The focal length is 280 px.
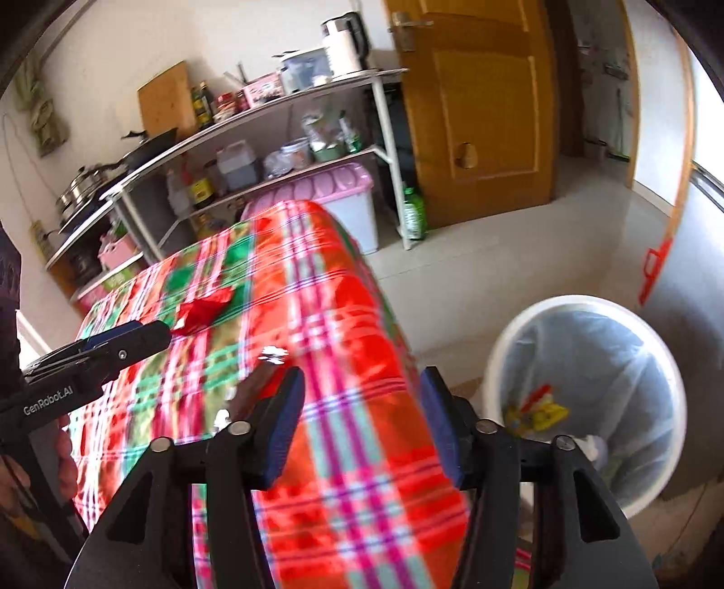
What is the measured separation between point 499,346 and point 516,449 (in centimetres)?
19.1

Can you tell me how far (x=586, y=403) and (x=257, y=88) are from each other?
4.128 ft

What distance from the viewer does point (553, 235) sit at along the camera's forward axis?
3.387 feet

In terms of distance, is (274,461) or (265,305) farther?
(265,305)

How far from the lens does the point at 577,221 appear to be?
1.073 m

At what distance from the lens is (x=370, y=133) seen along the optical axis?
1.117 m

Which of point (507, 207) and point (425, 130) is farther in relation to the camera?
point (507, 207)

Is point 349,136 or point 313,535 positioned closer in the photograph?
point 313,535

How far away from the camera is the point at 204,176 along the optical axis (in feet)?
3.397

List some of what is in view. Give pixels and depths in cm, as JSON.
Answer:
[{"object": "brown wrapper", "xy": [254, 389], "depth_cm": 19.2}, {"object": "white lined bin", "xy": [588, 301], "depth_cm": 23.6}, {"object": "red wrapper", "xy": [203, 311], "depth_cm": 27.1}]

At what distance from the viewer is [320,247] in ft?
1.074

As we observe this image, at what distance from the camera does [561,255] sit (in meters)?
0.940

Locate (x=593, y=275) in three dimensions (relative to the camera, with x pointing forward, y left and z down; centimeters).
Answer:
(82.5, -94.4, -11.5)

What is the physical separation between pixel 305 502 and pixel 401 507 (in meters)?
0.058

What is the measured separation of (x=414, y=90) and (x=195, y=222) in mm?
1169

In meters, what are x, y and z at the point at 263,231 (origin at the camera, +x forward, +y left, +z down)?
(0.399, 0.149, -0.112)

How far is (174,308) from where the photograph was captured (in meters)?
0.320

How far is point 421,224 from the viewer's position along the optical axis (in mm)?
1121
